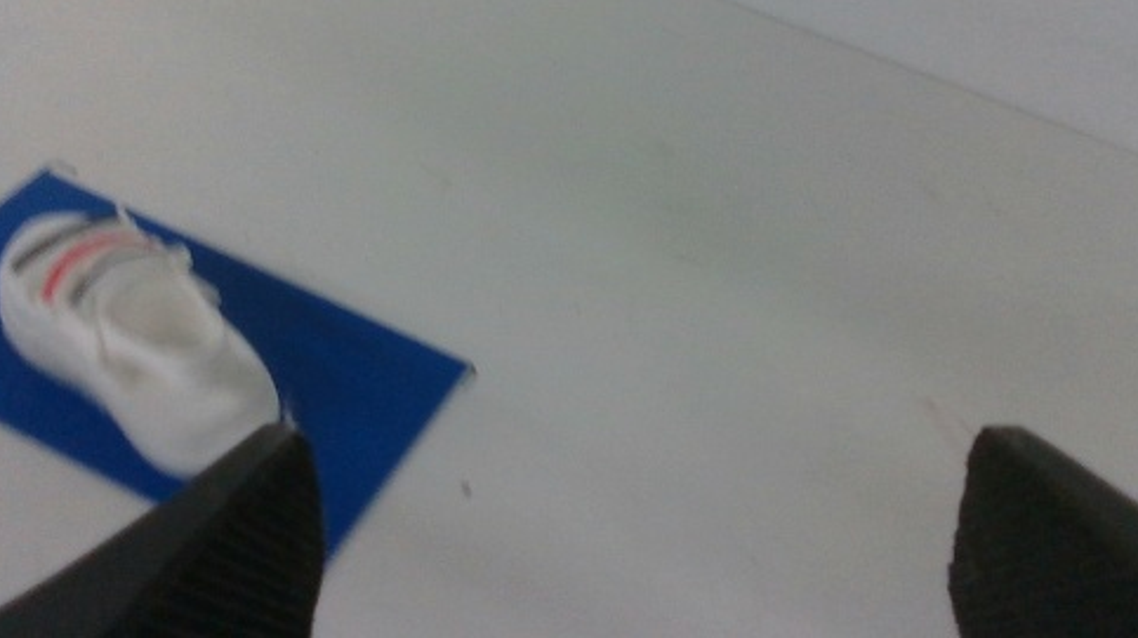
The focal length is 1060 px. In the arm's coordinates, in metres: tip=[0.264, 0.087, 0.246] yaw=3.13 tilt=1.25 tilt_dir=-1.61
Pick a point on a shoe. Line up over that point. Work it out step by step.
Shoe: pixel (128, 337)
Spot straight below the gripper: below the image
Error right in the image ≈ -0.140 m
Error up in the image ≈ 0.167 m
Image right, in the arm's axes = (cos(yaw), sin(yaw)) = (cos(3.13), sin(3.13)) = (-1.000, 0.012)
Image up, in the arm's axes = (-sin(yaw), cos(yaw)) = (-0.012, -1.000)
Move = error right × image right + error up × image up = -0.140 × (-1.000, 0.012) + 0.167 × (-0.012, -1.000) = (0.138, -0.169) m
Target = tip + move = (0.264, 0.087) + (0.138, -0.169) = (0.402, -0.082) m
Distance to move = √(0.138² + (-0.169)²) = 0.218 m
Already lined up (within 0.02 m)? 0.218 ≥ 0.02, so no
